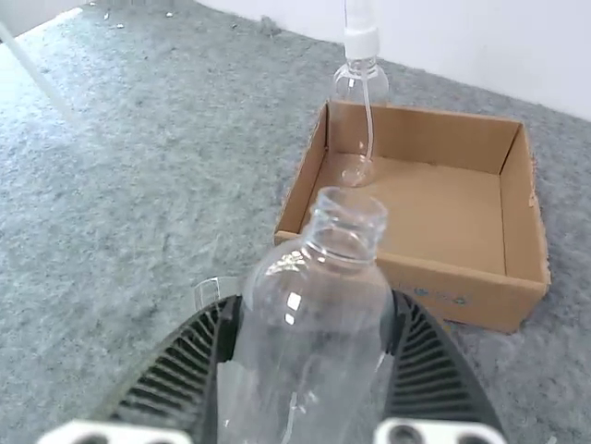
### Seen from the camera, which is farther off, the surface at column 244, row 128 or the surface at column 88, row 227?
I think the surface at column 244, row 128.

### Work out how far the cardboard box @ column 433, row 143 is from the camera's viewpoint.
I'd estimate 37.4 cm.

### Where along the depth axis is the surface at column 361, row 124, counting from the camera?
I'd estimate 37.6 cm.

### what is distance of the surface at column 435, row 246 to the camera
Close to 33.1 cm.

### What's the spatial distance between the surface at column 573, row 149 and the cardboard box @ column 433, row 143?
14.6 cm or so.

### Estimate how far from the lens the surface at column 338, row 146 is.
It's 40.0 cm away.

### What depth would a depth sensor at the camera report for the surface at column 42, row 198?
Approximately 38.2 cm.

